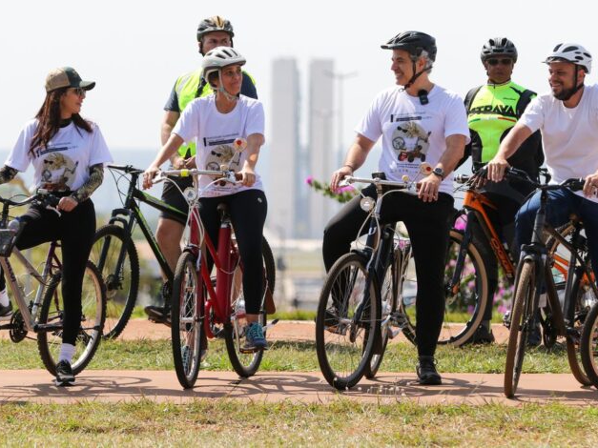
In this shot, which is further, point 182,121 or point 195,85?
point 195,85

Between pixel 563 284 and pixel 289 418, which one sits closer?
pixel 289 418

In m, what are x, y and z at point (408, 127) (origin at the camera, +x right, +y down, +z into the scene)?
(0.64, -0.56, 16.30)

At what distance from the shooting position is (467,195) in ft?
65.6

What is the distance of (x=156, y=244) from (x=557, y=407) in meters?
6.66

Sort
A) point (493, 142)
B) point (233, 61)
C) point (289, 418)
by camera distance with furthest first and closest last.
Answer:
point (493, 142), point (233, 61), point (289, 418)

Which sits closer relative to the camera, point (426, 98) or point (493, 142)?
point (426, 98)

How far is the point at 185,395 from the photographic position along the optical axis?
15.6 meters

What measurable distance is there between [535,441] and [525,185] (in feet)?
24.3

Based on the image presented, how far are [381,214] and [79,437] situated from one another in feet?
11.8

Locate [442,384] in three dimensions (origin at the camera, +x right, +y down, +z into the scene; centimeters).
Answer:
(84, 95, 1656)

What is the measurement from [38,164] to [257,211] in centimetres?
135

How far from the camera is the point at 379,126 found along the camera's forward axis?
54.6 feet

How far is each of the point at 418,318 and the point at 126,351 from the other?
3649mm

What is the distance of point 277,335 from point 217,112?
19.3ft

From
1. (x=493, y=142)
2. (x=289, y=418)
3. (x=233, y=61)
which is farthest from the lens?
(x=493, y=142)

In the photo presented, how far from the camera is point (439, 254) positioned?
16.5 meters

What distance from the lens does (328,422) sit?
1373 cm

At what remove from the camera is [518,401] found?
15.0 m

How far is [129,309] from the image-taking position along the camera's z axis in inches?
802

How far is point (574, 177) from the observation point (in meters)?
16.1

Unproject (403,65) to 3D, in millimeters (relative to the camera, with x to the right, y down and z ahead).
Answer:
(604, -914, 16156)

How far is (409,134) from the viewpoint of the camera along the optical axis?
16.3 metres
